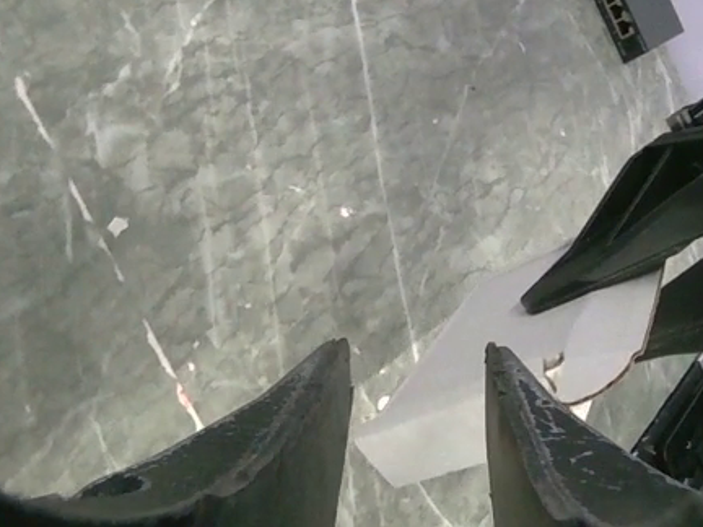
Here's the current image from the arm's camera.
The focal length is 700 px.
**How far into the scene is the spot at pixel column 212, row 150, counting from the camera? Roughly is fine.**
about 0.32 m

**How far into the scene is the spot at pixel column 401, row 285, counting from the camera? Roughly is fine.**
about 0.36 m

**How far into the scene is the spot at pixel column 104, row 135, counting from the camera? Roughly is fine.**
about 0.29 m

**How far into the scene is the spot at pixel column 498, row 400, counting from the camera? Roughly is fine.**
about 0.11 m

